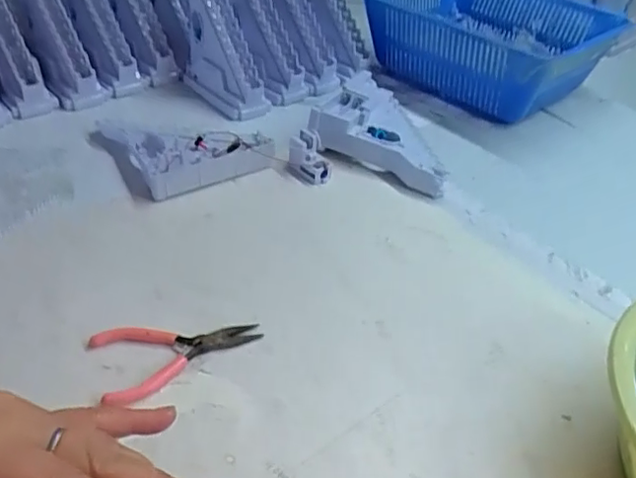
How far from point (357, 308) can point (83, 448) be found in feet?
0.897

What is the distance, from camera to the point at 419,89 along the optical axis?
2.660 feet

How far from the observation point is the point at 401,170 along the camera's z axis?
2.008 ft

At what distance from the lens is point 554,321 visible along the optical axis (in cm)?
48.2

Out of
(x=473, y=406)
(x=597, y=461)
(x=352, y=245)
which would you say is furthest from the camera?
(x=352, y=245)

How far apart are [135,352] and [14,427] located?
189 mm

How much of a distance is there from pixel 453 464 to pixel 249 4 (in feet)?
1.778

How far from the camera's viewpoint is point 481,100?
0.748 metres

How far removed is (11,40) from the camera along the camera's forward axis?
627 mm

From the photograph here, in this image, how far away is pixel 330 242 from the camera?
53.8cm

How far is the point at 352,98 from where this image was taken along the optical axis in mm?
651

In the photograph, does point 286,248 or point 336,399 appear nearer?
point 336,399

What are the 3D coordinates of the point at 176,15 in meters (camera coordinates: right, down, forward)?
(-0.173, -0.274, 0.723)

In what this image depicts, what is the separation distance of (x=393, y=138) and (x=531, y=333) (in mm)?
252

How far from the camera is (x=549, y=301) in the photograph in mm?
500

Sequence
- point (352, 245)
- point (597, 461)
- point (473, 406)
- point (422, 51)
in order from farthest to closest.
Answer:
point (422, 51), point (352, 245), point (473, 406), point (597, 461)

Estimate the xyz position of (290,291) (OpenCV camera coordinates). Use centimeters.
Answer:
(-2.3, 4.3, 48.5)

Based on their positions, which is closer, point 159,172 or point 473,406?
point 473,406

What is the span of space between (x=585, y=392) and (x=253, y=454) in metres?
0.236

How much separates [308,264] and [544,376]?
0.205 meters

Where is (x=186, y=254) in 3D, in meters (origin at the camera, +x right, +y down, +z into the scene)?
(-0.114, 0.013, 0.512)

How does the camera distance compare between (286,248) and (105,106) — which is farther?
(105,106)

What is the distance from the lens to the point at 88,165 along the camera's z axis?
591 mm
